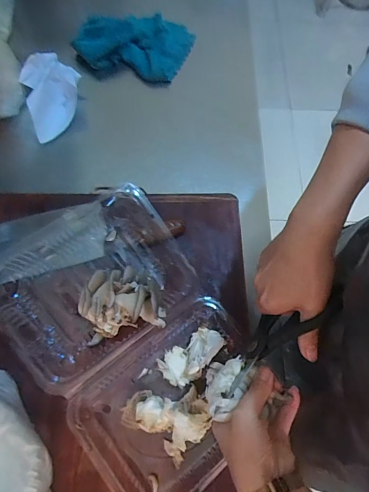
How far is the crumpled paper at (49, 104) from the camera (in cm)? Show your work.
Edge pixels: (47, 53), (47, 143)
Real size: about 15.7 cm
Size in the image = 143 - 53 = 90 px
Focal length: about 340 px
Depth = focal length * real size / size in the image = 340 * 15.7 / 90 = 59.3 cm
